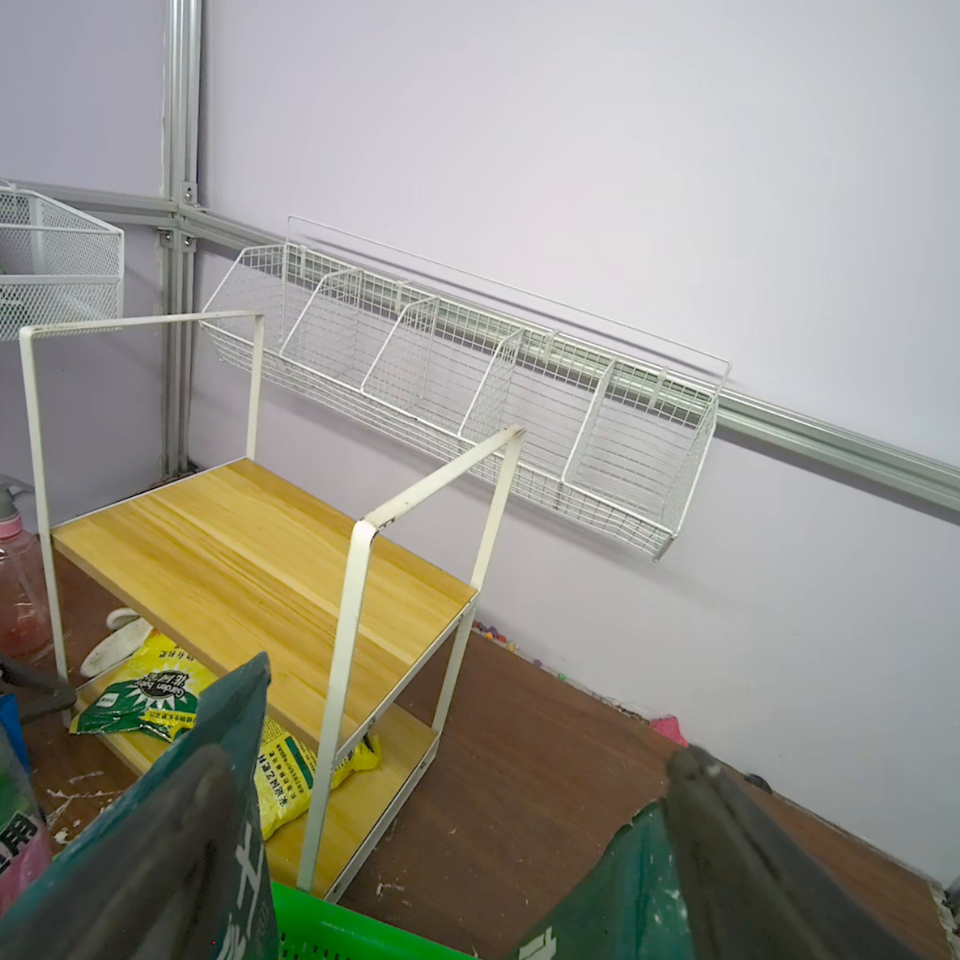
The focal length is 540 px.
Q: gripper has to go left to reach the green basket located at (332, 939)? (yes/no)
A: Yes
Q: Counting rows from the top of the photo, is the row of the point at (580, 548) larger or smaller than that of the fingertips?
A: Smaller
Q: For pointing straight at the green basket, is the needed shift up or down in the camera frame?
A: down
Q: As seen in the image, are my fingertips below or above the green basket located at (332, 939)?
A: Above
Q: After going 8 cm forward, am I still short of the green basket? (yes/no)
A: Yes
